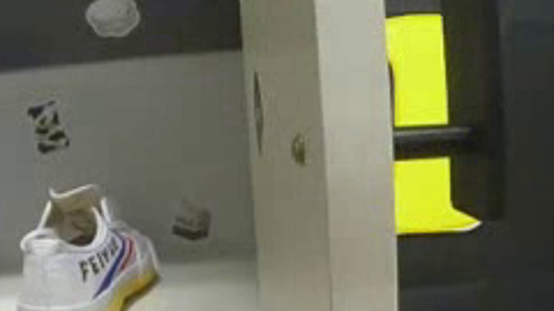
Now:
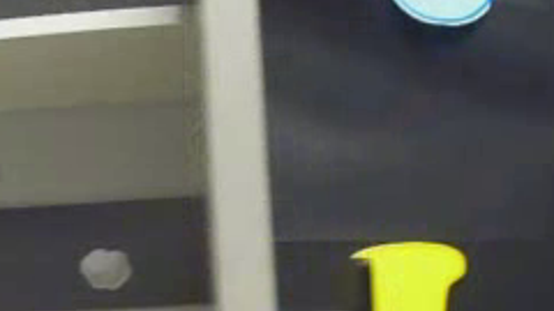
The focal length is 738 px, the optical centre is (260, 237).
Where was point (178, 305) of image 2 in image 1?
[194, 52]
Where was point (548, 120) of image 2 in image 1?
out of view
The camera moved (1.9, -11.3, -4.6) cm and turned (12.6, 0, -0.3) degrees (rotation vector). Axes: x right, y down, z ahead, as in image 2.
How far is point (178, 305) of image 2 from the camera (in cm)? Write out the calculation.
In image 1: (194, 52)
Lens distortion: too large to triangulate
Estimated depth: about 73.3 cm
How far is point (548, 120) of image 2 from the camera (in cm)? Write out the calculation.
In image 1: out of view, so can't triangulate
Estimated depth: about 99.8 cm
